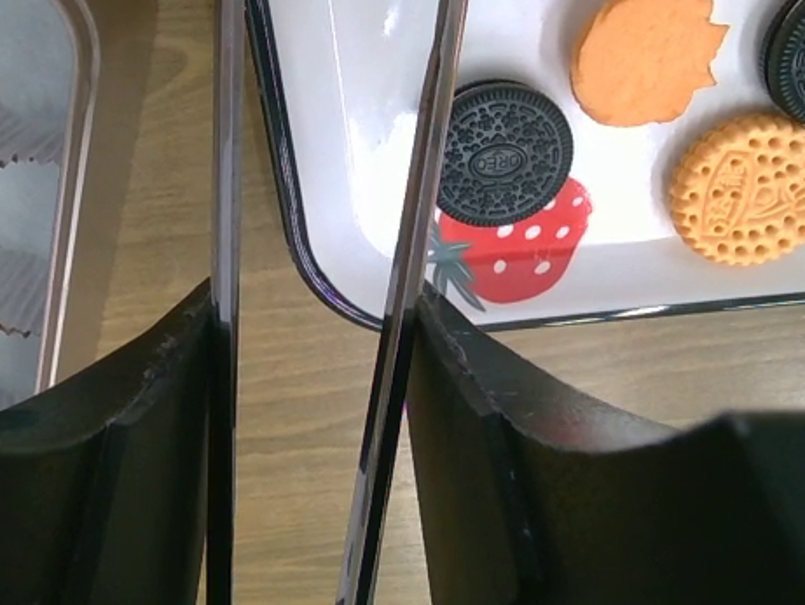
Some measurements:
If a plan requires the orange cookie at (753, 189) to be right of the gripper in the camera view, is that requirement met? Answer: Yes
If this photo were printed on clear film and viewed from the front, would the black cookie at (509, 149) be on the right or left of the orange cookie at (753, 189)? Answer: Left
